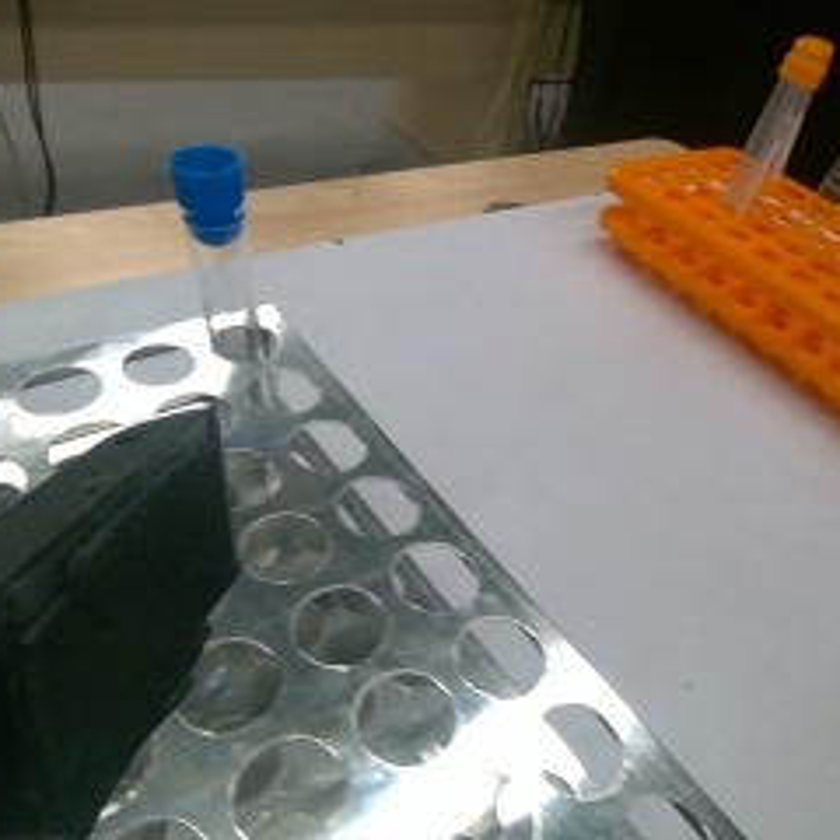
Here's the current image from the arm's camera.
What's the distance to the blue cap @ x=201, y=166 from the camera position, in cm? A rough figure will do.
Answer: 17 cm.
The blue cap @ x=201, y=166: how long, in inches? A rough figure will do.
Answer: 1 in.
